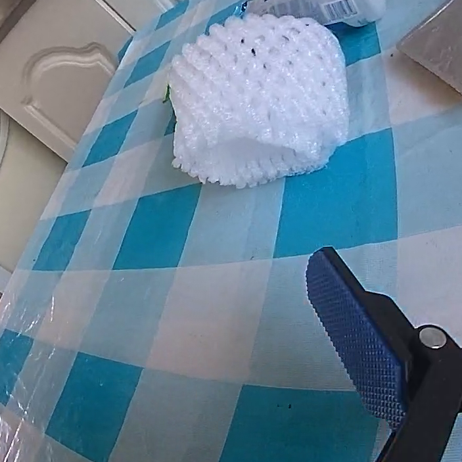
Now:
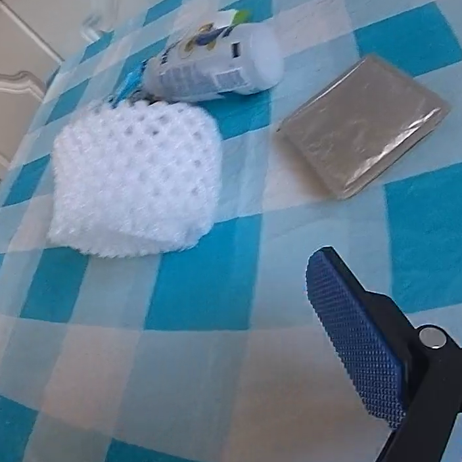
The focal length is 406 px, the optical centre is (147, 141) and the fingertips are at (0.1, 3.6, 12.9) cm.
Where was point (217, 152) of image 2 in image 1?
[343, 67]
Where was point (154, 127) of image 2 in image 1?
[286, 36]
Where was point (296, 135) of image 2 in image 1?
[415, 52]
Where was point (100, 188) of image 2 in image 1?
[236, 92]
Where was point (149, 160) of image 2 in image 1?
[285, 64]
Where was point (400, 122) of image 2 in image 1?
out of view
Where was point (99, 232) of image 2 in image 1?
[236, 141]
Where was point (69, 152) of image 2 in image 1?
[194, 64]
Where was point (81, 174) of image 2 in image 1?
[213, 81]
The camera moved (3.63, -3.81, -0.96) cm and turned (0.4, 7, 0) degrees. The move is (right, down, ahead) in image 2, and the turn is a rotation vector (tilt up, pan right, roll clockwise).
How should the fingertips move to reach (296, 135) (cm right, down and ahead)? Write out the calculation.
In image 1: (415, 52)
Lens distortion: too large to triangulate
Depth ≈ 18.4 cm
Right of the camera ≈ 7.1 cm
Down from the camera ≈ -0.3 cm
From the fingertips = (right, down, depth) - fingertips = (7.1, -0.3, 18.4) - (0.1, 3.6, 12.9) = (7.0, -3.9, 5.5) cm
Between the fingers? no
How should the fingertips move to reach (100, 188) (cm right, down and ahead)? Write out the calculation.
In image 1: (236, 92)
Lens distortion: small
With the camera's turn undone = (236, 92) rotated by (-0.4, -7, 0) degrees = (185, 96)
Parallax in y = 96 - 188 = -92 px
Pixels from centre = 96 - 141 = -45 px
Depth = (focal length * move down - pixels from centre * move ahead) / parallax = (406 * (-3.81) - (-45) * (-0.96)) / (-92) = (-1546.86 - 43.2) / (-92) = -1590.06 / (-92) = 17.3 cm
Right of the camera = (x - centre x) * depth / focal length = (100 - 147) * 17.3 / 406 = -2.0 cm
Down from the camera = (y - centre y) * depth / focal length = (188 - 141) * 17.3 / 406 = 2.0 cm
From the fingertips = (right, down, depth) - fingertips = (-2.0, 2.0, 17.3) - (0.1, 3.6, 12.9) = (-2.1, -1.6, 4.4) cm
Between the fingers? no
